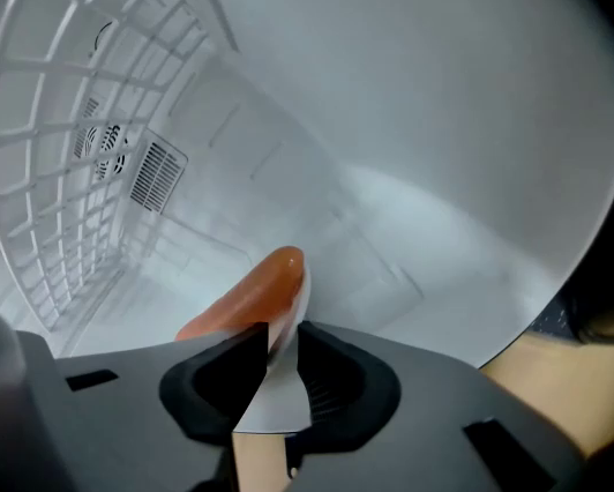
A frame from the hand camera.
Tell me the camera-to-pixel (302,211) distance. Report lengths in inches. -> 8.5 inches
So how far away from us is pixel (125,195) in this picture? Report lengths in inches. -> 6.1 inches
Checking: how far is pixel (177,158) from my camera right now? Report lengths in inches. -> 6.1 inches
